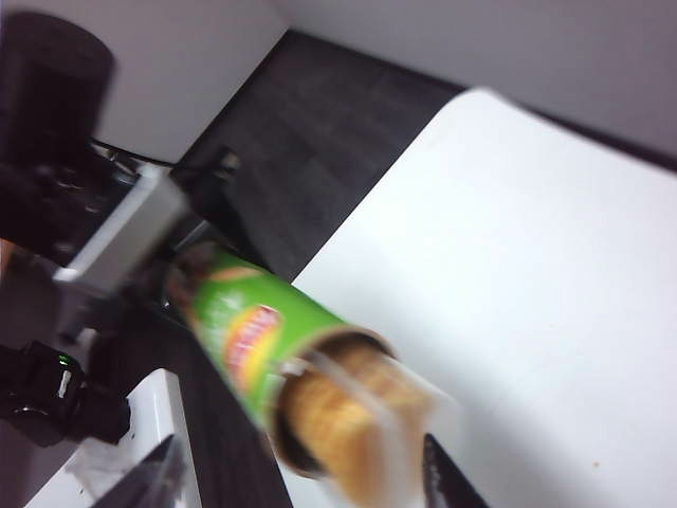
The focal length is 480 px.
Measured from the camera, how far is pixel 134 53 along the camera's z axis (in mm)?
2818

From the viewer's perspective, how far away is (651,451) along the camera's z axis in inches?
12.22

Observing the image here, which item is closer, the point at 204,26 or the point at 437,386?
the point at 437,386

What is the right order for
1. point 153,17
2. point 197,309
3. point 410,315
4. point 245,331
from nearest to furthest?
point 245,331, point 197,309, point 410,315, point 153,17

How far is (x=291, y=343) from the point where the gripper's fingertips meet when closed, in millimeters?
113

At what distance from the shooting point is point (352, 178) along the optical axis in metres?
1.997

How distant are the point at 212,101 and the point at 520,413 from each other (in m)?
3.187

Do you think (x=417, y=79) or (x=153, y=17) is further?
(x=153, y=17)

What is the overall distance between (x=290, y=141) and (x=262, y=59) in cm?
99.8

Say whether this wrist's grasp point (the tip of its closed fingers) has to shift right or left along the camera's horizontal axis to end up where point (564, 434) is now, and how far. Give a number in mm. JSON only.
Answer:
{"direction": "right", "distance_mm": 167}

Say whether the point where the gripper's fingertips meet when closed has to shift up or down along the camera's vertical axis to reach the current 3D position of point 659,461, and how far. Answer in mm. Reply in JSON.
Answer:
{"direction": "down", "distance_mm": 96}

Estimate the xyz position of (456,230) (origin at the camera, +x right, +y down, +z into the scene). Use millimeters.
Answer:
(121, -24, 520)

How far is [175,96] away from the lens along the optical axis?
3.047 m

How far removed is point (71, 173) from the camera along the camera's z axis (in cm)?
30.0

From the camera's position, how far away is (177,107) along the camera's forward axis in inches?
121.52

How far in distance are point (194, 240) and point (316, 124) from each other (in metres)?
2.243

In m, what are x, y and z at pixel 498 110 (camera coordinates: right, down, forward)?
(0.184, -0.169, 0.576)

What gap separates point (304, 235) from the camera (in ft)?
6.603

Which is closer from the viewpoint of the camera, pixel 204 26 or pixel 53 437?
pixel 53 437

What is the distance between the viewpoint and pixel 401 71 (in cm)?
219.2

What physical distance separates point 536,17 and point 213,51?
8.117 ft

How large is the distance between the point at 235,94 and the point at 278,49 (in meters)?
0.488

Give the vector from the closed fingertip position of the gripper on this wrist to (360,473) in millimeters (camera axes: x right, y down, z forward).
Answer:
(15, 43, 79)

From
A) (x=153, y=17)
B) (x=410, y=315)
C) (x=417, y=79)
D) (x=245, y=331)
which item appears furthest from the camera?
(x=153, y=17)

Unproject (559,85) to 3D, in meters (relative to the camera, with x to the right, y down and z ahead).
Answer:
(0.543, -0.424, 1.225)

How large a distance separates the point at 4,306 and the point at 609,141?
2.706m

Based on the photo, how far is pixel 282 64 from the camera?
3.269 meters
